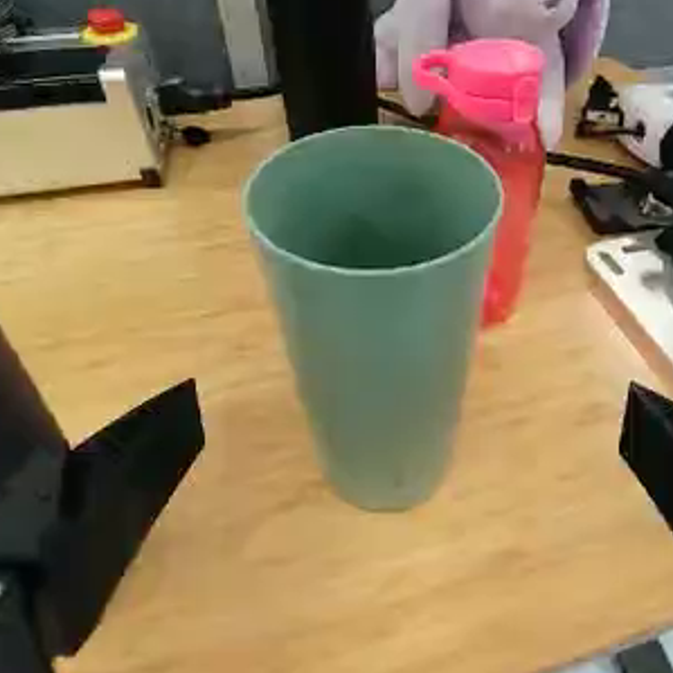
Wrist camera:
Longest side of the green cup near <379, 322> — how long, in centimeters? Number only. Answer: 15.1
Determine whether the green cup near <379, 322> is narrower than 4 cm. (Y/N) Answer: N
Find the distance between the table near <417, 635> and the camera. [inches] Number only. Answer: 9.0
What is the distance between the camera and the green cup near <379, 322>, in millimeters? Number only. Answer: 164
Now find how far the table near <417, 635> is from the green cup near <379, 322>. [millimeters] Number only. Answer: 154
